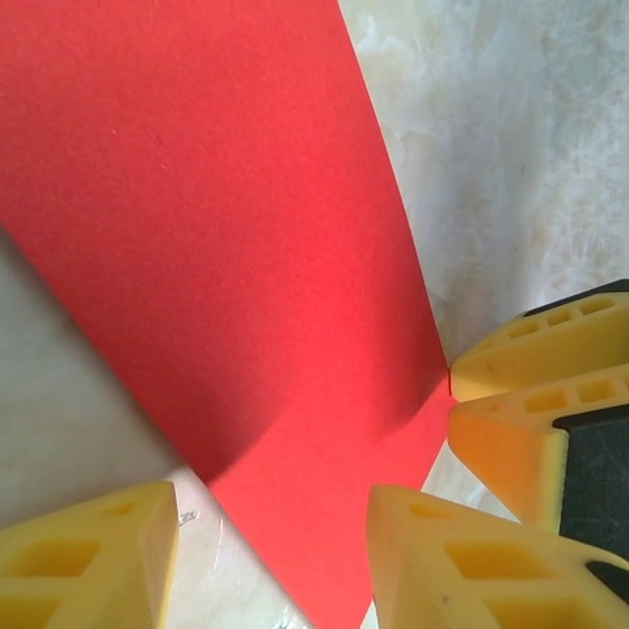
**Please state the horizontal and vertical adjustment that aligns the gripper's axis with the red paper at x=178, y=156. Use mm. Roughly is fine. Don't use digits.**
left seventeen millimetres, then up fifty-eight millimetres

**how far in front of the tool tip is the red paper, along the approach
Use mm. Roughly is fine. Don't use digits.**
twenty-six millimetres

